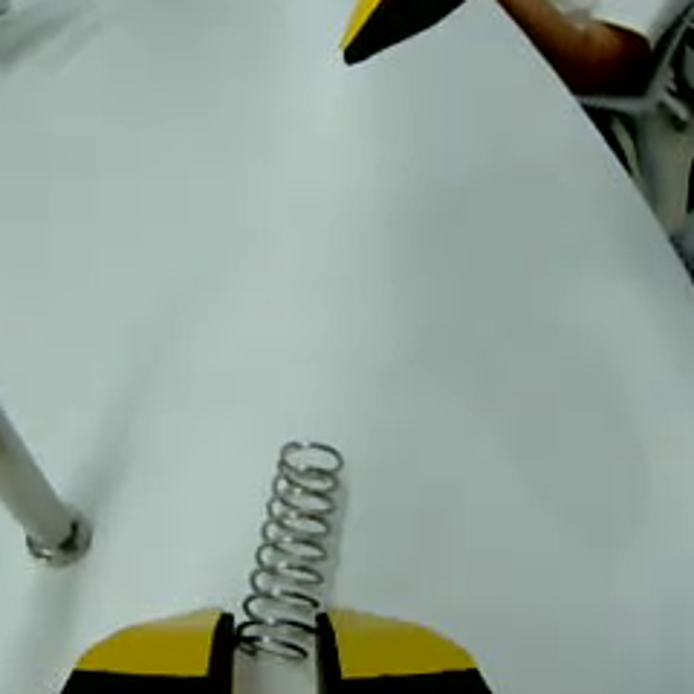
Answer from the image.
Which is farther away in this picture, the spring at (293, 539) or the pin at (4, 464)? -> The spring, it's more distant.
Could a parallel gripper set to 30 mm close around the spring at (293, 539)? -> yep
